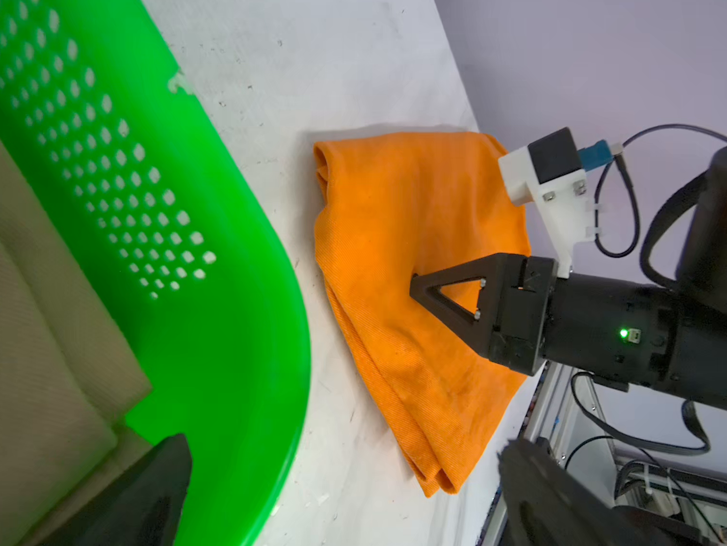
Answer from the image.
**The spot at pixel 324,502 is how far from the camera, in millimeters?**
approx. 217 millimetres

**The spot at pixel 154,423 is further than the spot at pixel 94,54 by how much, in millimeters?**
approx. 44 millimetres

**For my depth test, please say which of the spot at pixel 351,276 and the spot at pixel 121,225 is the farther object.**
the spot at pixel 351,276

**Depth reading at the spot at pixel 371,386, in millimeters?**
approx. 241 millimetres

